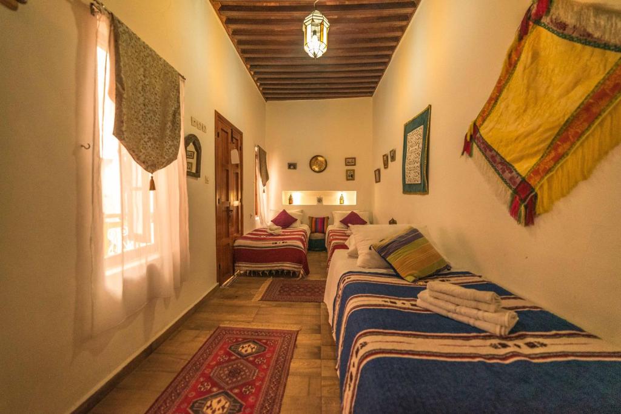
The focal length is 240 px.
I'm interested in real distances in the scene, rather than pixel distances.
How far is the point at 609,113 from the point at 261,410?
86.8 inches

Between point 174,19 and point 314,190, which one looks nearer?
point 174,19

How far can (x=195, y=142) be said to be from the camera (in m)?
2.52

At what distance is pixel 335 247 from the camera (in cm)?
328

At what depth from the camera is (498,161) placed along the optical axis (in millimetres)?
1564

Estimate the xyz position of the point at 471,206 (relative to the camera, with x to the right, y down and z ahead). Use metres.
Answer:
(1.25, 0.00, 1.86)

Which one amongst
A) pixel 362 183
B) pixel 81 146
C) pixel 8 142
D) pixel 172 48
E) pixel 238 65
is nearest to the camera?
pixel 8 142

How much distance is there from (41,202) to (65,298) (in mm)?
494

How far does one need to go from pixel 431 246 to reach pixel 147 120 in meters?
2.28

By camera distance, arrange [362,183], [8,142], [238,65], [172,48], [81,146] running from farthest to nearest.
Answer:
[362,183] > [238,65] > [172,48] > [81,146] > [8,142]

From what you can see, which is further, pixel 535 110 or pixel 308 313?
pixel 308 313

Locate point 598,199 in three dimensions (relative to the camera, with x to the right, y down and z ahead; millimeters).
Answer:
(1275, -32, 1059)

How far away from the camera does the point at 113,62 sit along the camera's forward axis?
1.43 metres

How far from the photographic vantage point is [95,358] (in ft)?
4.54

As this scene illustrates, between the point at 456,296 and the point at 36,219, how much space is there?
203 cm

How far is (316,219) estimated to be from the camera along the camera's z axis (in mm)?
5648

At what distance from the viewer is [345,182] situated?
5.79 meters

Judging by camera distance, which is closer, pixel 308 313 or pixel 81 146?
pixel 81 146

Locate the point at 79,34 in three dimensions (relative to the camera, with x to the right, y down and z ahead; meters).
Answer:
(-1.26, -0.94, 1.30)

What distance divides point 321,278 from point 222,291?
53.5 inches

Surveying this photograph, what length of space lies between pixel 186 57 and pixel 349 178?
13.4 ft

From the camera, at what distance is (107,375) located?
1.46m

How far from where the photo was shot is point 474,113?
71.6 inches
